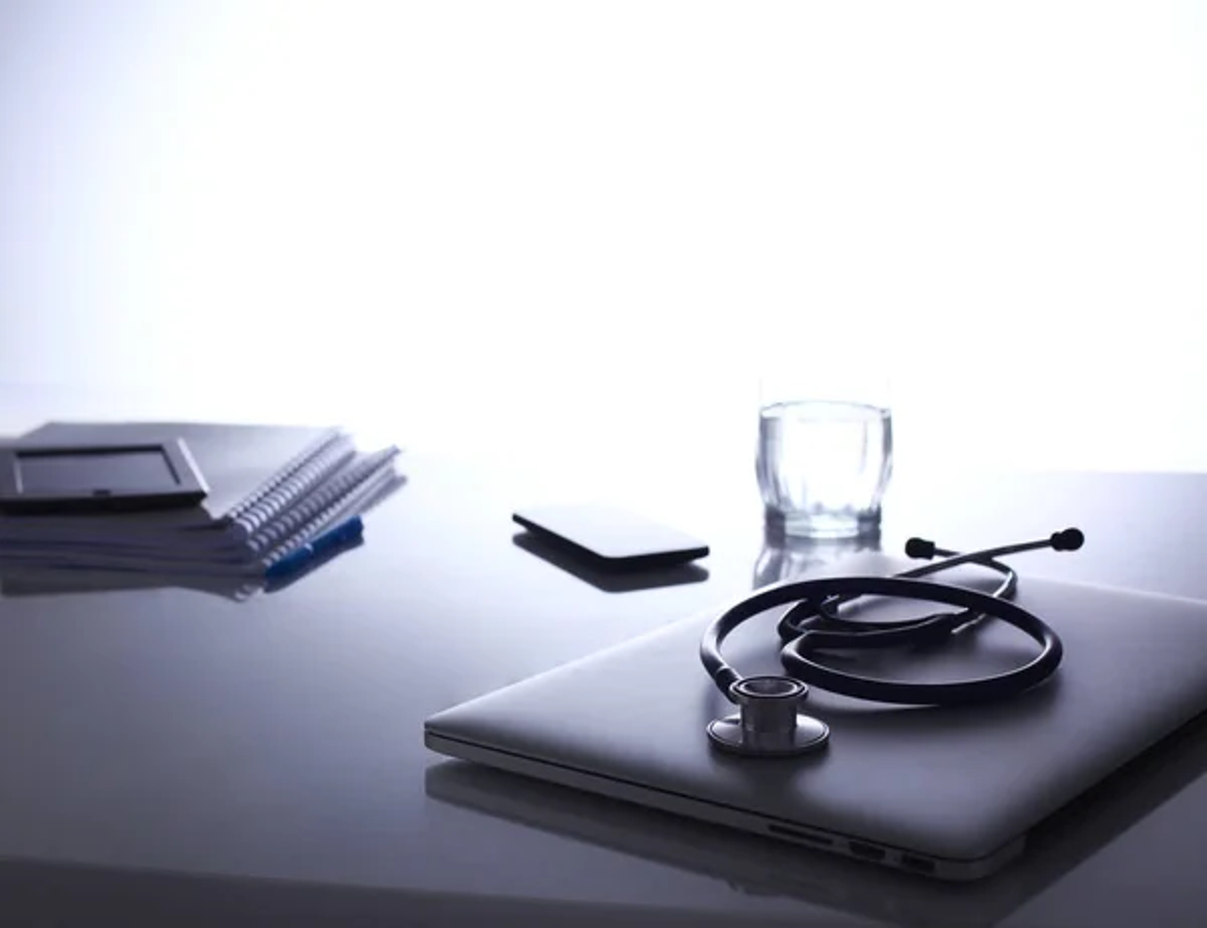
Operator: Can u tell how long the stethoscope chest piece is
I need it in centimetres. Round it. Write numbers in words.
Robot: Four centimetres.
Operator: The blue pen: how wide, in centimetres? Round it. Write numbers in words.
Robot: One centimetre.
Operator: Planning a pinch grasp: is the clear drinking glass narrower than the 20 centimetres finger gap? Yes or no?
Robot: Yes.
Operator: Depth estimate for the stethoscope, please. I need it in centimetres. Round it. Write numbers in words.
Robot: One hundred thirteen centimetres.
